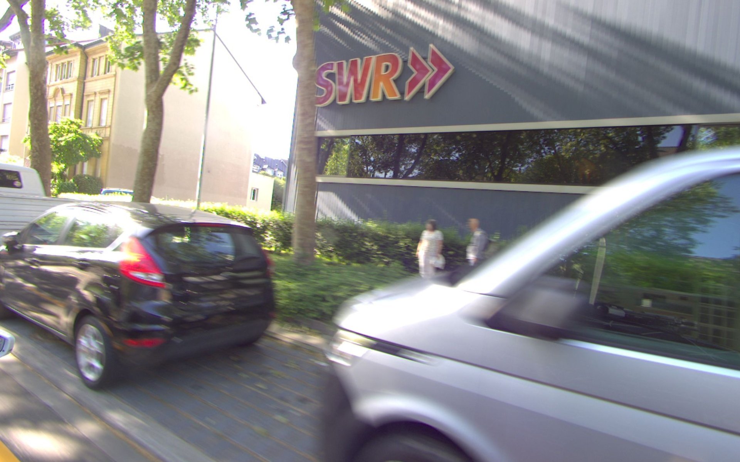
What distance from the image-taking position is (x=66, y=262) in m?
3.18

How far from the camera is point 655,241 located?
1.22 meters

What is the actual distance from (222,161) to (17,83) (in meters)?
18.8

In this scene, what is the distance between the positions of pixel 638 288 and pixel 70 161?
105ft

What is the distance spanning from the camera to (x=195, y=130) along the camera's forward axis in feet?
104

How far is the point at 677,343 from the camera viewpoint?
2455mm

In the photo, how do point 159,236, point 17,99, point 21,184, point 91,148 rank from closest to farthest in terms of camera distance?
point 159,236, point 21,184, point 91,148, point 17,99

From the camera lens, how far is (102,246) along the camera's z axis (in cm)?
356

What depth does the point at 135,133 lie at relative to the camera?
90.5ft

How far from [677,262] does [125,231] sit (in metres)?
3.53

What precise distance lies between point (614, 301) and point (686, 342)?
1.65 meters

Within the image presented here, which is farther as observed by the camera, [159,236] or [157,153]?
[157,153]

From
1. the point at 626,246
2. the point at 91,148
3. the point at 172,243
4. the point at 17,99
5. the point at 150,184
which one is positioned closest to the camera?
the point at 626,246

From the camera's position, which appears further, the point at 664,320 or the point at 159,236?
the point at 159,236

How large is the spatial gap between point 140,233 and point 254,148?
36.8 metres

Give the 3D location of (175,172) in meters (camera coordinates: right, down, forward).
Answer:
(-15.72, -5.32, 30.43)

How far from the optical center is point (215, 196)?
3383 cm

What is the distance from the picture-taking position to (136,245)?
3045 millimetres

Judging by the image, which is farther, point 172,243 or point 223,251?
point 172,243

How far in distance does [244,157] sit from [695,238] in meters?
38.1

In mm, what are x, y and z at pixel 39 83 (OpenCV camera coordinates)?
(-10286, -4710, 11775)

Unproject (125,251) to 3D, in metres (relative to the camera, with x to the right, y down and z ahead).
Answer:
(-1.97, 0.08, 3.05)

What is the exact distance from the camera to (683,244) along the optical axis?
1.19 meters
